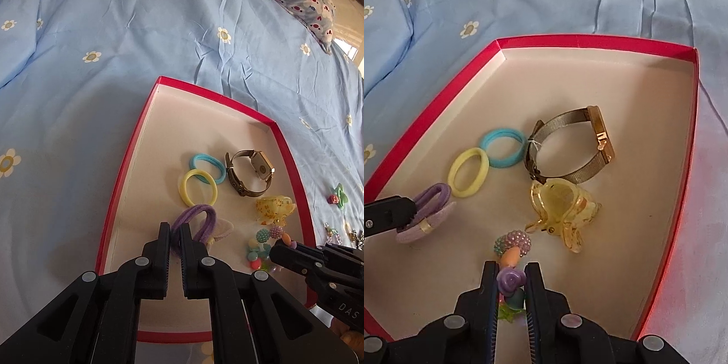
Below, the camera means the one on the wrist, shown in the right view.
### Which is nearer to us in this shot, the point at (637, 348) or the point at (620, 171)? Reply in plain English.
In this photo, of the point at (637, 348) and the point at (620, 171), the one closer to the camera is the point at (637, 348).

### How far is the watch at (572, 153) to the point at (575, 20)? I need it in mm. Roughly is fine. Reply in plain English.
From the watch at (572, 153) to the point at (575, 20) it is 283 millimeters.

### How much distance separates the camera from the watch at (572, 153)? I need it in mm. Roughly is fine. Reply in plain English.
From the viewpoint of this photo, the watch at (572, 153) is 184 millimeters away.

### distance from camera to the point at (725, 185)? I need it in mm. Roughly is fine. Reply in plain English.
The point at (725, 185) has a depth from the camera of 141 millimeters.

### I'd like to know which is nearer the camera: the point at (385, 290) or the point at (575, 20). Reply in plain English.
In the comparison between the point at (385, 290) and the point at (575, 20), the closer to the camera is the point at (385, 290).

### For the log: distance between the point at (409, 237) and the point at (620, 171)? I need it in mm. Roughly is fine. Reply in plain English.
Going straight from the point at (409, 237) to the point at (620, 171) covers 140 millimeters.

